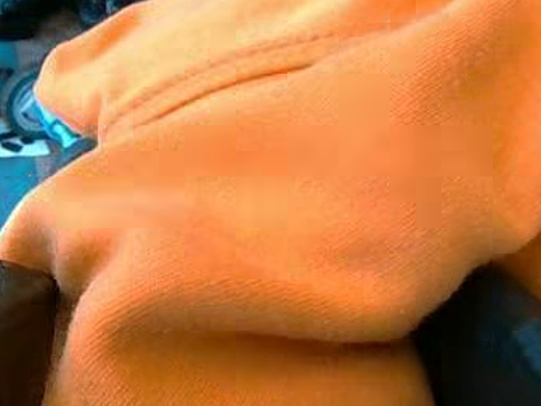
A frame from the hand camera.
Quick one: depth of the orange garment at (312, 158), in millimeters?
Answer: 81 millimeters
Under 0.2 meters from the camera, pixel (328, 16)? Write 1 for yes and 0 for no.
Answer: 1
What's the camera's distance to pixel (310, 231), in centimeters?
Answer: 7.6 centimeters
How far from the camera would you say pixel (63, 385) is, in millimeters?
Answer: 72 millimeters
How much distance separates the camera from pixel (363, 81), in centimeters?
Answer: 8.3 centimeters
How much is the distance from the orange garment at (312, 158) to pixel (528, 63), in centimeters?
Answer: 2.9 centimeters
